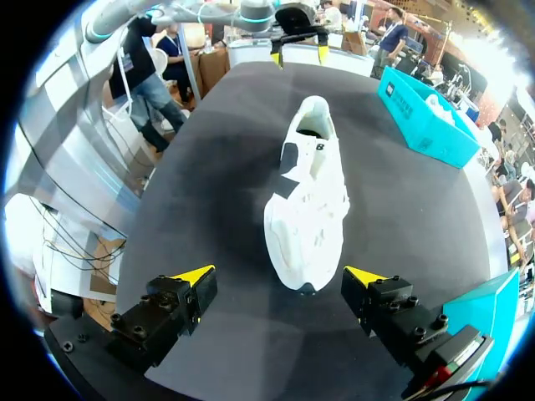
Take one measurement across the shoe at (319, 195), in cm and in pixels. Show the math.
Physical span ≈ 10.0 cm
Edges: (275, 188), (348, 201)
Span in pixels = √((348 - 275)² + (201 - 188)²) = 74 px
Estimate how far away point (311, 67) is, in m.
0.64
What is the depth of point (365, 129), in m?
0.40
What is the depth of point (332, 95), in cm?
48.6
